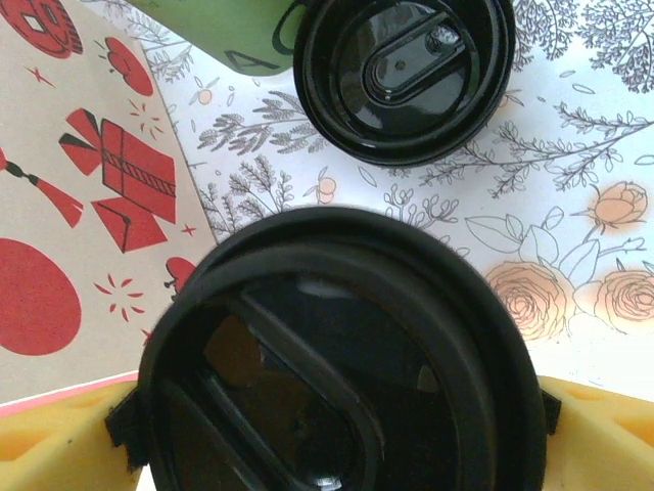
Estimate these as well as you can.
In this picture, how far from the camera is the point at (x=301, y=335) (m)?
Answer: 0.080 m
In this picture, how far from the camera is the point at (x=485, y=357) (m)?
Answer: 0.075 m
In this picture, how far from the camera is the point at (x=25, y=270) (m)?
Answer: 0.125 m
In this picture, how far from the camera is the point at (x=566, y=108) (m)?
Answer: 0.172 m
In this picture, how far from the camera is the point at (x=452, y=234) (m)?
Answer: 0.184 m
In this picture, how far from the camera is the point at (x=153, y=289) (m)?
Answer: 0.172 m
